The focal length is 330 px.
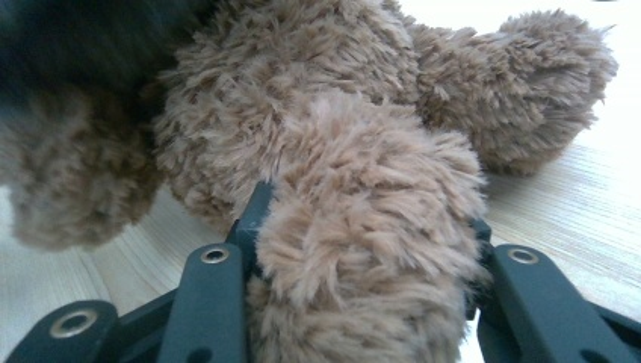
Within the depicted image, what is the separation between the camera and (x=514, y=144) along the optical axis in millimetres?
135

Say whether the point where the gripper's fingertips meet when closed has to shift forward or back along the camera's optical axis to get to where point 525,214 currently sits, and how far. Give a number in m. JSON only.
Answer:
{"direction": "forward", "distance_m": 0.042}

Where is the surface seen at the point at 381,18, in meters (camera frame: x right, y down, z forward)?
(0.019, -0.051, 0.102)

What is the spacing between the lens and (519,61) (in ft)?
0.35

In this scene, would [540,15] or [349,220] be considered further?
[540,15]

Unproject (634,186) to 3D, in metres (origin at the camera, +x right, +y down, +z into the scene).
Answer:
(0.142, 0.003, 0.148)

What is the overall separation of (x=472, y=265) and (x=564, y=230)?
10.6cm

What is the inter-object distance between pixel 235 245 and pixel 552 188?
0.16 metres

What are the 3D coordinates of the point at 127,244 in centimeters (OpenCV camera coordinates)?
(-13.1, 4.3, 22.3)

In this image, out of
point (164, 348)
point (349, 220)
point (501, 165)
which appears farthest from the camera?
point (501, 165)

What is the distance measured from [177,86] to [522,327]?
112 millimetres

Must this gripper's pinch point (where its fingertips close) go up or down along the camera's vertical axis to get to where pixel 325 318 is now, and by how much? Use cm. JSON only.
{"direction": "down", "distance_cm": 1.9}

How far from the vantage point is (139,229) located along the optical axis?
0.23m

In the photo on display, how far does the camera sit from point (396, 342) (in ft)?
0.19

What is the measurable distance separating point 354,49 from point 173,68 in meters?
0.06

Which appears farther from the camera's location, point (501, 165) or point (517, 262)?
point (501, 165)

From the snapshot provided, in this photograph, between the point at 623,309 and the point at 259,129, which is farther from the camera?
the point at 623,309

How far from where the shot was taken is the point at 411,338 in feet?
0.19

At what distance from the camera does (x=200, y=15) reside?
4.29 inches

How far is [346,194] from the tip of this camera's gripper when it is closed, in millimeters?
39

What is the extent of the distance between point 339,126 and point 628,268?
0.13 m

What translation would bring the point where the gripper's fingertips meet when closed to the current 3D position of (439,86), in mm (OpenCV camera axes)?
(37, -43, 14)

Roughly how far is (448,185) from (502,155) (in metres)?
0.09

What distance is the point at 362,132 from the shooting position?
8.0 centimetres

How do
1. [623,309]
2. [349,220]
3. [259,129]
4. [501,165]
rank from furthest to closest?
1. [501,165]
2. [623,309]
3. [259,129]
4. [349,220]

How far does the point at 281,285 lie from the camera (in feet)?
0.21

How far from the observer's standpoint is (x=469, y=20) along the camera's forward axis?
1.019ft
